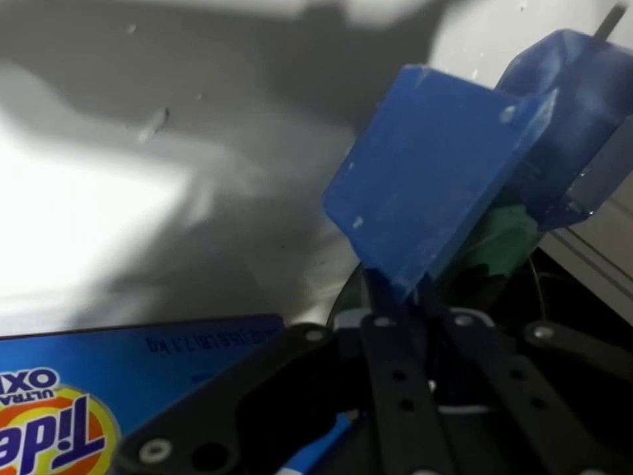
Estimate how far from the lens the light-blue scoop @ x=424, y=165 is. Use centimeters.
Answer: From the lens, the light-blue scoop @ x=424, y=165 is about 14.8 centimeters away.
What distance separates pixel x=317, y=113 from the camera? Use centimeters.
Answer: Looking through the camera, pixel x=317, y=113 is about 20.2 centimeters away.
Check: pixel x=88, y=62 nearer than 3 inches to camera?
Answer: no
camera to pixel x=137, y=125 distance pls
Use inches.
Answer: The range from the camera to pixel x=137, y=125 is 6.4 inches.
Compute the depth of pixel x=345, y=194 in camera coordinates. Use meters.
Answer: The distance from the camera to pixel x=345, y=194 is 0.164 meters.
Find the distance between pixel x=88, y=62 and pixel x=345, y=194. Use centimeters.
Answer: From pixel x=88, y=62 to pixel x=345, y=194 it is 8.7 centimeters.
